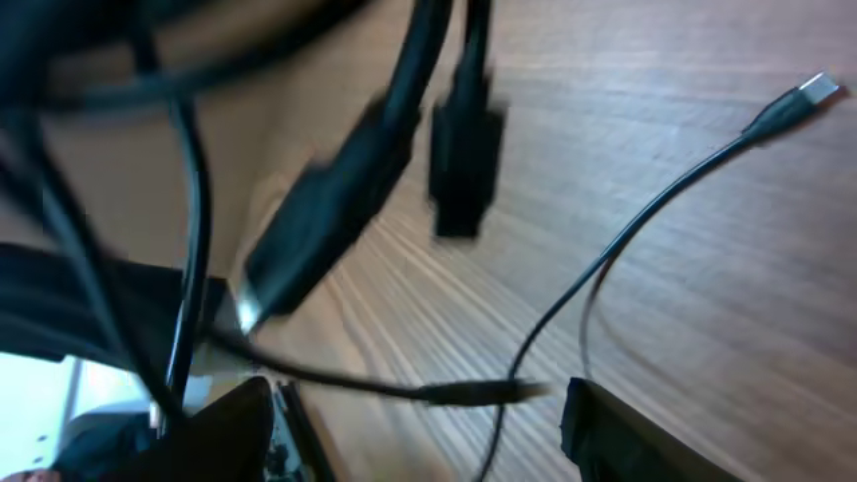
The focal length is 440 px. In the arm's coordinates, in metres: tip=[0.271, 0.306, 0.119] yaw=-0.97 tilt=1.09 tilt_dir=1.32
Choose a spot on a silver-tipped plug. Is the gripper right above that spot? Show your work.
Silver-tipped plug: at (810, 91)
Where the gripper would land: (679, 388)
Offset right in the image ~ 0.061 m
Offset up in the image ~ 0.102 m
Image right, in the arm's axes = (cos(yaw), sin(yaw)) = (cos(-0.97), sin(-0.97)) = (0.565, -0.825)
Image up, in the arm's axes = (-sin(yaw), cos(yaw)) = (0.825, 0.565)
Move = offset right * image right + offset up * image up = 0.061 * (0.565, -0.825) + 0.102 * (0.825, 0.565) = (0.119, 0.007) m
Target = tip + move = (0.271, 0.306) + (0.119, 0.007) = (0.390, 0.313) m
Distance to move = sqrt(0.119**2 + 0.007**2) = 0.119 m
Lined up (within 0.02 m)? 0.119 >= 0.02, so no
